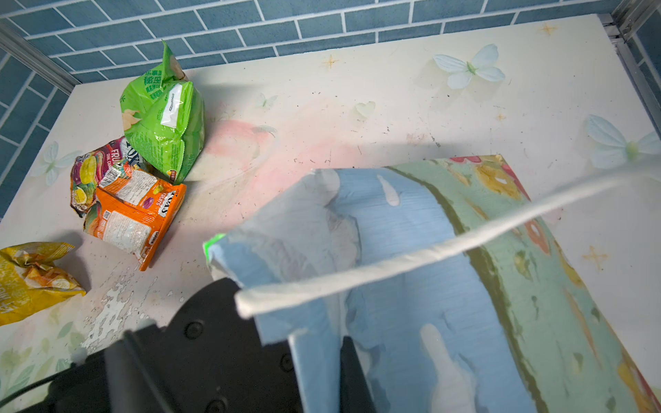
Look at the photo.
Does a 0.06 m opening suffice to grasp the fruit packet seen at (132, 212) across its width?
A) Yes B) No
B) No
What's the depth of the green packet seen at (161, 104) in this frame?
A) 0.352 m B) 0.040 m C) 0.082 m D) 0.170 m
A) 0.352 m
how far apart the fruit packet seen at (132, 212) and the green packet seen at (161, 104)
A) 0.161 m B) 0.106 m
A) 0.161 m
